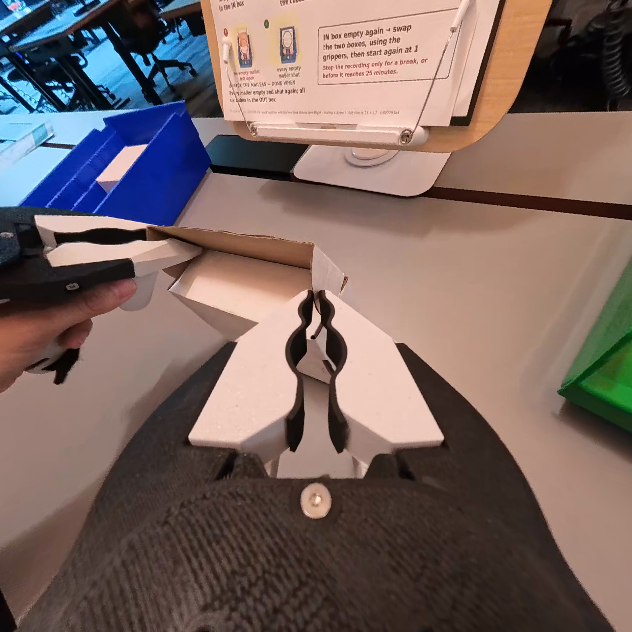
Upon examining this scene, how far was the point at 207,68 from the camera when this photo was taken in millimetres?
3035

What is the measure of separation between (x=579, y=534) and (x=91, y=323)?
1.243 ft

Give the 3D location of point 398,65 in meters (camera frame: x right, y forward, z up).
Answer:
(0.073, 0.234, 0.221)

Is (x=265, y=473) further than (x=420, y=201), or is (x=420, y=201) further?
(x=420, y=201)

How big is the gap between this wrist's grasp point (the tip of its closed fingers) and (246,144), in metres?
0.522

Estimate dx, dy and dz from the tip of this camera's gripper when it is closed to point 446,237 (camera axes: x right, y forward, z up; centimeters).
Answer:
(15.1, 15.5, 7.6)

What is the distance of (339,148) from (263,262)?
13.46 inches

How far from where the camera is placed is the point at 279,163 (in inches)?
18.41

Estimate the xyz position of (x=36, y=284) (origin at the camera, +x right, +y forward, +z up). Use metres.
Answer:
(-0.152, 0.144, 0.017)

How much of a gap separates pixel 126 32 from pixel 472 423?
4152 mm

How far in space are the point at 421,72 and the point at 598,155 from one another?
246 mm

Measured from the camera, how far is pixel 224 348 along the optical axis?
9.1 cm

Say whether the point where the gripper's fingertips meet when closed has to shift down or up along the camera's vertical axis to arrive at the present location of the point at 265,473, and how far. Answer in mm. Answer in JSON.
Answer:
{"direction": "down", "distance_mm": 52}

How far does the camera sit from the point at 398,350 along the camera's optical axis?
91 mm

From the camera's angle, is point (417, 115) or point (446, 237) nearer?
point (417, 115)

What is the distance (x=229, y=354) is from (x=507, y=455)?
0.081 m

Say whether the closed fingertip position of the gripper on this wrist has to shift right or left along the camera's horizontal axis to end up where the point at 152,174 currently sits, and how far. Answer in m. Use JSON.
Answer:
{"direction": "left", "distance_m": 0.255}

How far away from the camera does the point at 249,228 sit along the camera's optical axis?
408mm

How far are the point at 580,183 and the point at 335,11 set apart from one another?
0.307 meters

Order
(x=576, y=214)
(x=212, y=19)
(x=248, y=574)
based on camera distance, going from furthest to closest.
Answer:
(x=212, y=19) → (x=576, y=214) → (x=248, y=574)

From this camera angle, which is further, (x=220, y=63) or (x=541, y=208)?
(x=220, y=63)

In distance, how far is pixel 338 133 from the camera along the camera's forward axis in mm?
275

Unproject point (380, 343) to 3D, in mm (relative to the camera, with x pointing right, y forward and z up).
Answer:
(23, 94, -10)

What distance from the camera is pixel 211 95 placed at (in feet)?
8.624

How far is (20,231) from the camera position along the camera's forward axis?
166mm

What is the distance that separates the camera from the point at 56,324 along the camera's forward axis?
169mm

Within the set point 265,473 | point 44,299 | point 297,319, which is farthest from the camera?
point 44,299
